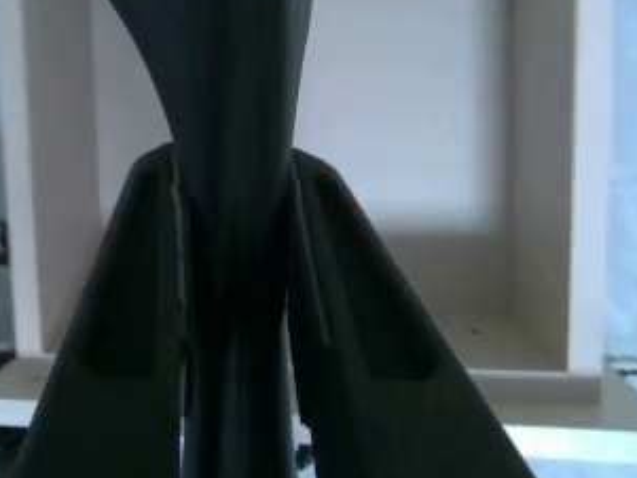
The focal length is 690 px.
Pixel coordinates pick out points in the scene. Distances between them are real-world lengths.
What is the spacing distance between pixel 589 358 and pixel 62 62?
370mm

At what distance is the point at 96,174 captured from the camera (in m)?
0.530

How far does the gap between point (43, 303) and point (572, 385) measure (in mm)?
313

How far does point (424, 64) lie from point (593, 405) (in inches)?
9.76

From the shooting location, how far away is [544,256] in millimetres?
469

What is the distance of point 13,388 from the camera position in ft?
1.370

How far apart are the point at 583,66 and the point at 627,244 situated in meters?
0.544

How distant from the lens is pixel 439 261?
555 mm

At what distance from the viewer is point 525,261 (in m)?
0.513

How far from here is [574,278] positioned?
424 millimetres

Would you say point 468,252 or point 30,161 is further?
point 468,252

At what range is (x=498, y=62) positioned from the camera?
0.523m

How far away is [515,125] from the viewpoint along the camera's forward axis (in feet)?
1.702

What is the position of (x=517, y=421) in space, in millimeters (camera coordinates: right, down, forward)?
(104, 98, 414)

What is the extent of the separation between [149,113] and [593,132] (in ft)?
1.001

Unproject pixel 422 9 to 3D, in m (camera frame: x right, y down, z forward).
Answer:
(0.072, -0.166, 0.513)

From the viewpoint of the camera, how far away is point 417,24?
515mm

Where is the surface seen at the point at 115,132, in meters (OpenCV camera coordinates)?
(-0.161, -0.084, 0.529)

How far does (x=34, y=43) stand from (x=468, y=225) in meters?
0.336
